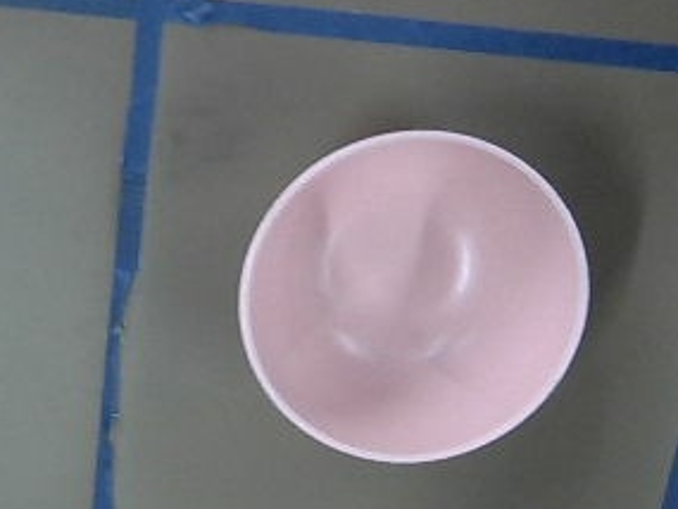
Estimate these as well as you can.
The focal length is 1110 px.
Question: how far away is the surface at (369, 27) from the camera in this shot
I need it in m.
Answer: 0.414

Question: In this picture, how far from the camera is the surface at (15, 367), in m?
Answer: 0.433

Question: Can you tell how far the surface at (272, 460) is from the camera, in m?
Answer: 0.454

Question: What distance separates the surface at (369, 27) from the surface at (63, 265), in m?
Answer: 0.148

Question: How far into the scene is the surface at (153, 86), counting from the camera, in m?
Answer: 0.412

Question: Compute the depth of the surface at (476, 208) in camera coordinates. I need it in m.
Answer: 0.417

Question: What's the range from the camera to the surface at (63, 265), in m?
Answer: 0.425

